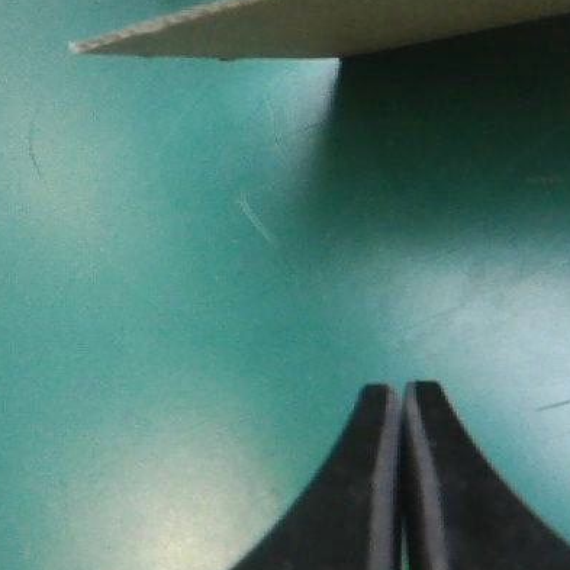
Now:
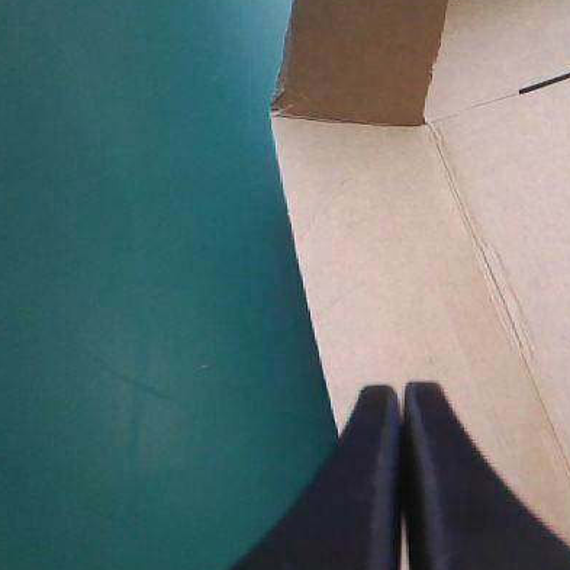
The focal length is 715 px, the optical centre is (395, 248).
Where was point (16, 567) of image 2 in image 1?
out of view
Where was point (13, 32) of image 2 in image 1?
out of view
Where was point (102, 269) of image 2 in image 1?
out of view
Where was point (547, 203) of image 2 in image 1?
out of view
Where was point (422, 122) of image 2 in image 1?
out of view
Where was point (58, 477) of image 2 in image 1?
out of view
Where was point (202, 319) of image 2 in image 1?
out of view
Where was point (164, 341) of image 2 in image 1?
out of view
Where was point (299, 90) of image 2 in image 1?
out of view
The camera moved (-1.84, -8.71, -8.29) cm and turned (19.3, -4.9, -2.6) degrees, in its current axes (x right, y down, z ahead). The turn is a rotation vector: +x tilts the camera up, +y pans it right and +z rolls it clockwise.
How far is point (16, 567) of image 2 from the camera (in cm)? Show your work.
Match in image 1: out of view, so can't triangulate
Estimated depth ≈ 32.2 cm
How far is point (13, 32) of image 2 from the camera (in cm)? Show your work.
Match in image 1: out of view, so can't triangulate
Estimated depth ≈ 52.4 cm
